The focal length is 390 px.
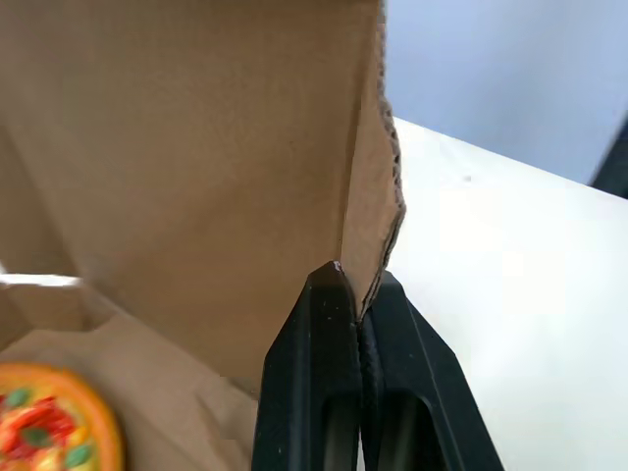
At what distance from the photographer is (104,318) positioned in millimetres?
266

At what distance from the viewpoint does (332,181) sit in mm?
104

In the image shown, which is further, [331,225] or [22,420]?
[22,420]

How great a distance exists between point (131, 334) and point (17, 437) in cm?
7.7

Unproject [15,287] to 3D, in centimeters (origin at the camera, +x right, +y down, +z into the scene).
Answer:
(-19.5, 3.3, 24.7)

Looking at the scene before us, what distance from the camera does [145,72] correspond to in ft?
0.397

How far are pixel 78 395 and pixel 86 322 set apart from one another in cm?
5.9

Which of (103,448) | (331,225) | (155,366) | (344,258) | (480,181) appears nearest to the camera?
(344,258)

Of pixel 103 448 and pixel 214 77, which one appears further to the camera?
pixel 103 448

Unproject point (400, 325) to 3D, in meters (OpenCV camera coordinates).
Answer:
(0.015, 0.016, 0.067)

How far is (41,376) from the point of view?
22.7cm

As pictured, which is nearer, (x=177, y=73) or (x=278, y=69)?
(x=278, y=69)

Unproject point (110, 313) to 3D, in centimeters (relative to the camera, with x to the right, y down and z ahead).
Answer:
(-14.4, 5.5, 26.8)

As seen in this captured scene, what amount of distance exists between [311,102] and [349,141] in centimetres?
1.3

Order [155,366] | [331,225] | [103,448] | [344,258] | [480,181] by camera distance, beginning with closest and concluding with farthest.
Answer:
[344,258], [331,225], [103,448], [155,366], [480,181]

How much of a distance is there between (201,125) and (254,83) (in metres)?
0.028

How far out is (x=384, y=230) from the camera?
0.066 metres

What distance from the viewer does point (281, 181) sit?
0.372 feet

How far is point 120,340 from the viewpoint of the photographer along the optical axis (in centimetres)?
25.7

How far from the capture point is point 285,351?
6.5 centimetres

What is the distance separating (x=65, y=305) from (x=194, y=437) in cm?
12.9

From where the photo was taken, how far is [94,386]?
23.4 cm
